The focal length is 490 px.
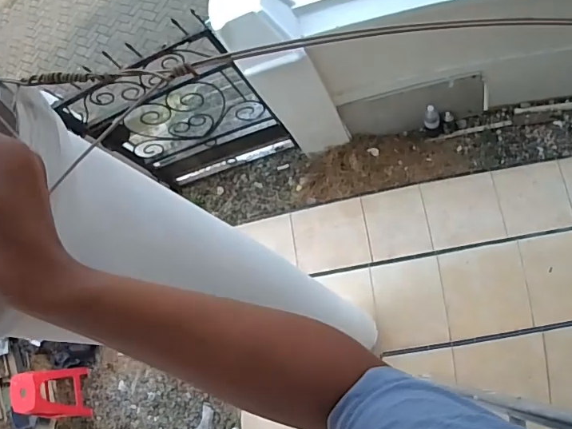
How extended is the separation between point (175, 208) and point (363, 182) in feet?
7.361

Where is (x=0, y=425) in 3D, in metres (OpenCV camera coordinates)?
(-2.329, 1.674, 3.244)

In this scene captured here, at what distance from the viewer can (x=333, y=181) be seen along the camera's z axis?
2.855 m

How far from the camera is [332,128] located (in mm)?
2593

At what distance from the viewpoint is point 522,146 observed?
2671 millimetres

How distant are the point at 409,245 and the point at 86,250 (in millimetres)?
2223

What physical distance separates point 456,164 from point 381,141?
0.454 m

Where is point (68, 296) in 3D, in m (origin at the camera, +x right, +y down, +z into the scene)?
(-0.117, 0.042, 0.243)

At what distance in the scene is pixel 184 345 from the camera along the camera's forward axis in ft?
0.900

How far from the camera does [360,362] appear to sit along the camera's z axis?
1.089ft

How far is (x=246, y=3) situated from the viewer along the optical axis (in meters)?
1.762

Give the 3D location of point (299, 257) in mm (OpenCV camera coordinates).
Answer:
(74, 238, 2709)

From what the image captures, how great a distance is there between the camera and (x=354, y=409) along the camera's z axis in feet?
0.986

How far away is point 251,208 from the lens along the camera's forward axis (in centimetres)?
303.3

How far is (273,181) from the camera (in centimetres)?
302.3
